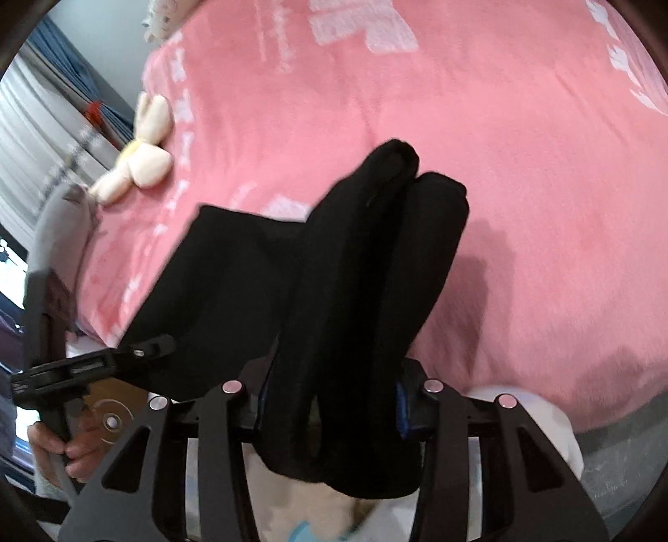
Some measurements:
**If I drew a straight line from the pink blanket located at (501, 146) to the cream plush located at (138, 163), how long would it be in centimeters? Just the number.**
92.4

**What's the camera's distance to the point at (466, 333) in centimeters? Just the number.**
15.6

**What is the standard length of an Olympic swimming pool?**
An Olympic swimming pool is 50 metres long.

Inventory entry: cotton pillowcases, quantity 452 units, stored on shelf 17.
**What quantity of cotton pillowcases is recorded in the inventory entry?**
The recorded quantity is 452 units.

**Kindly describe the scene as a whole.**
A gripper in the foreground holds a dark, folded cloth, while a second gripping device, with a person's hand beside it, is visible at the left. Behind them is a large pink covering with white patterns, on which a pale plush toy rests. Light curtains and a blue drape hang in the upper left.

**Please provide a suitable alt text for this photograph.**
A black gripper holds a folded piece of black fabric in front of a pink bedspread with white markings.

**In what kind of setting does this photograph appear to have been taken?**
A bedroom, beside a bed

